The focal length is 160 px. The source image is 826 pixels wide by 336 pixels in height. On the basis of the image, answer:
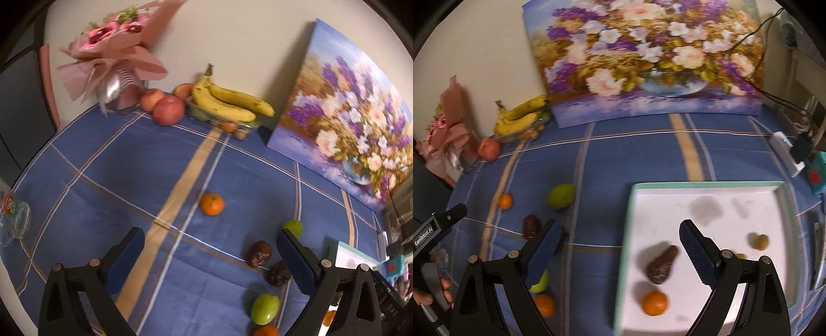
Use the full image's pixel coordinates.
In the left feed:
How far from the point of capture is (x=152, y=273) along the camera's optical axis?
0.182 metres

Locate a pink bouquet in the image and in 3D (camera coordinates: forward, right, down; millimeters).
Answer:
(116,59), at (183, -165, -218)

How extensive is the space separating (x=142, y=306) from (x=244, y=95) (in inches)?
18.03

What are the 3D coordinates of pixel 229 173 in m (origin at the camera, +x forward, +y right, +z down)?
(0.306, 0.040, -0.015)

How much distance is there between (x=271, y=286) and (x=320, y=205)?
9.10 inches

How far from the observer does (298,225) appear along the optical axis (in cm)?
23.4

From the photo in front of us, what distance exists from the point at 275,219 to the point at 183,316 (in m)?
0.224

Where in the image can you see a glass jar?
[12,217]

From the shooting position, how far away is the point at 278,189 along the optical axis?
30.9 centimetres

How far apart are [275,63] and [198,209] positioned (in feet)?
1.319

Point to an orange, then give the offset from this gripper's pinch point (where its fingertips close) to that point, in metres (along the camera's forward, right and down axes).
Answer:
(212,203), offset (0.106, 0.005, -0.002)

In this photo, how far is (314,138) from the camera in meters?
0.329

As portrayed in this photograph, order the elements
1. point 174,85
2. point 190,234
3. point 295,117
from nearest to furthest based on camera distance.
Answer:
point 190,234
point 295,117
point 174,85

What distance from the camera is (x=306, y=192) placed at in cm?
32.2

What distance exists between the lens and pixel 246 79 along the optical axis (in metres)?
0.356

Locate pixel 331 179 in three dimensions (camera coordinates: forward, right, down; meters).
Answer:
(0.370, 0.367, -0.008)

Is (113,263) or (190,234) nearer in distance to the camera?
(113,263)

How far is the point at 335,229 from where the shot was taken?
0.276 meters

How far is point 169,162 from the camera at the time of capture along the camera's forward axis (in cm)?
29.5

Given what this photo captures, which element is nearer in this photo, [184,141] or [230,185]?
[230,185]
